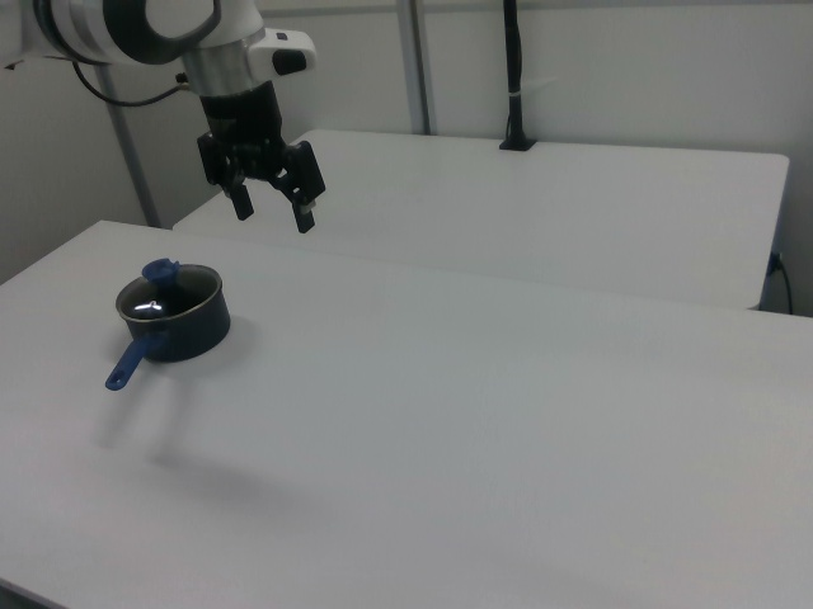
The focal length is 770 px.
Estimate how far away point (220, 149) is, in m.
0.854
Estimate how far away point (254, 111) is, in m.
0.775
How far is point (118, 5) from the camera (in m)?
0.623
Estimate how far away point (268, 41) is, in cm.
75.0
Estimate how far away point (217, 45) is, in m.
0.726
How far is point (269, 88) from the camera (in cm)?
78.4
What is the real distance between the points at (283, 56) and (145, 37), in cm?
15.1
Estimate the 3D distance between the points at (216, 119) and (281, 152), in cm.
7.3
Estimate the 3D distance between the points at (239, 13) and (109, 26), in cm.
13.5
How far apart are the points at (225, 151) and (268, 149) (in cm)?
6.6
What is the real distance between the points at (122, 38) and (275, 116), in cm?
19.0
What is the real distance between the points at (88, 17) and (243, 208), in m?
0.299
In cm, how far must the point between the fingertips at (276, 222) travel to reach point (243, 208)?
4.6
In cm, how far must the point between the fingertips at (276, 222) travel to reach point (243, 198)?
5.0
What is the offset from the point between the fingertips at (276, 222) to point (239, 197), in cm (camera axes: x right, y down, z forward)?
-4.3, -3.0, 0.3
